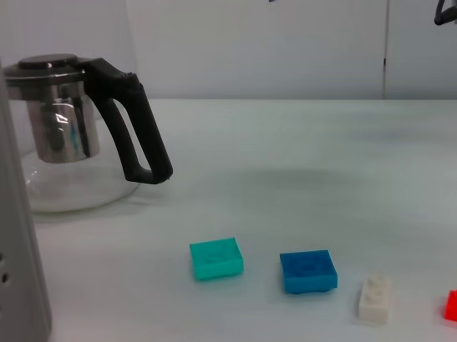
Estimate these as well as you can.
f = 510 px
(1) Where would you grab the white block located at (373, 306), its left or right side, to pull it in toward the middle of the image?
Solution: Left
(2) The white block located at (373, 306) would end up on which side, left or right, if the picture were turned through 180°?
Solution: Left
